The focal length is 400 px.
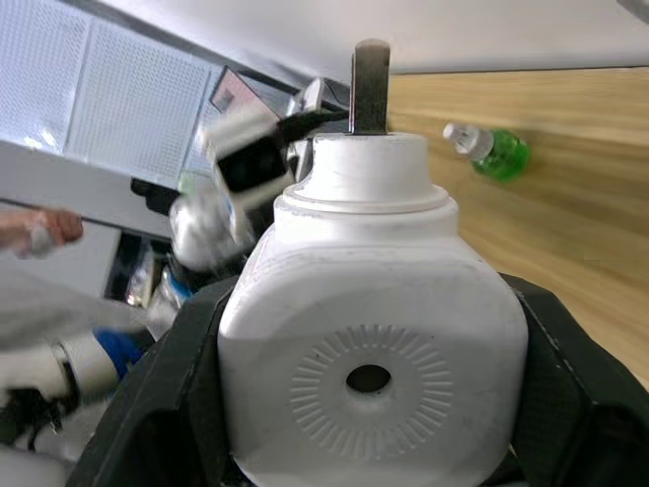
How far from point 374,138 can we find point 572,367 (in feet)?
0.159

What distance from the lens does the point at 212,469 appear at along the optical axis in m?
0.068

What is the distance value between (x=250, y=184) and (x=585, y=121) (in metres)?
0.265

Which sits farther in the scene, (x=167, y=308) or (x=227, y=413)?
(x=167, y=308)

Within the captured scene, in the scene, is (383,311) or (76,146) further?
(76,146)

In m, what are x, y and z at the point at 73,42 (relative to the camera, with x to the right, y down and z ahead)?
(-0.724, -0.575, 1.107)

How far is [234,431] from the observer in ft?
0.245

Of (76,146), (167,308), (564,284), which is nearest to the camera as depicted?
(564,284)

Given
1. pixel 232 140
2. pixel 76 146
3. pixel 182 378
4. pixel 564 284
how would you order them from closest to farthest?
pixel 182 378, pixel 232 140, pixel 564 284, pixel 76 146

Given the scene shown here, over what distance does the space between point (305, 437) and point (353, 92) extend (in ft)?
0.224

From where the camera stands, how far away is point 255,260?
79 millimetres

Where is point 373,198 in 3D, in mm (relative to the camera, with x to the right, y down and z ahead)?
(8, -8, 71)

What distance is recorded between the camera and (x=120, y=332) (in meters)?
0.379

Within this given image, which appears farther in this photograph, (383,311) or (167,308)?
(167,308)

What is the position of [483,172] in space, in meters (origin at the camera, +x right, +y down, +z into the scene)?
(0.147, -0.066, 0.370)

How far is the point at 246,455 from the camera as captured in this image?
0.075m

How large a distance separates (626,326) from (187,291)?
0.327 metres

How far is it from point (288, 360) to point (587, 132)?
0.333 meters

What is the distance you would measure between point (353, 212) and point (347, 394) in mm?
34

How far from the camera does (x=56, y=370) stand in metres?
0.323

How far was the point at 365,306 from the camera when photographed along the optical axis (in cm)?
6.7

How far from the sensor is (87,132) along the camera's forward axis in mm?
1221

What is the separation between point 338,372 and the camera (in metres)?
0.072
